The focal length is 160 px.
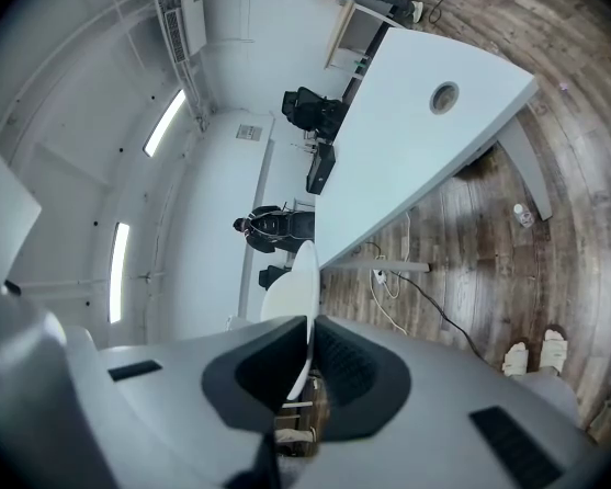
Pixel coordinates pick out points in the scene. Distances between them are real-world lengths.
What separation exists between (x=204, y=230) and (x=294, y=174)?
83.50 inches

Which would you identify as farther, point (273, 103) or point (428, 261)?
point (273, 103)

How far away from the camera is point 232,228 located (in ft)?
9.659

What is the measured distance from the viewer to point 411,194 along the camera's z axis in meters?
0.259

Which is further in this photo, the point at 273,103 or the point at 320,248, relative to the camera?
the point at 273,103

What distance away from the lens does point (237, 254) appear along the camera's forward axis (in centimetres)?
289.8

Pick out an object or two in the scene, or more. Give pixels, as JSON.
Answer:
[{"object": "plate", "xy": [293, 291]}]

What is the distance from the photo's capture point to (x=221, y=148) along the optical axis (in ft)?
10.238

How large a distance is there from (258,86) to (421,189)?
424.1cm

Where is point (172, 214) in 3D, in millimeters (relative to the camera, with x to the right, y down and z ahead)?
(-2641, -567, 2756)

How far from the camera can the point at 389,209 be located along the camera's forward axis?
0.317 metres

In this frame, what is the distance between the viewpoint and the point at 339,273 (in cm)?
222.8

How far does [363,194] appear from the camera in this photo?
0.432 metres

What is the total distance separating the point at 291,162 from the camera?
3.331 meters

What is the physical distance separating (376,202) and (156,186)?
3.440 m

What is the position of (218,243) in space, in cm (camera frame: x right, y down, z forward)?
(-160.1, 0.3, 286.8)

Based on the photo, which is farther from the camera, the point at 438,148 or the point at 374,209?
the point at 374,209

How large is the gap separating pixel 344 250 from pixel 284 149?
3603mm
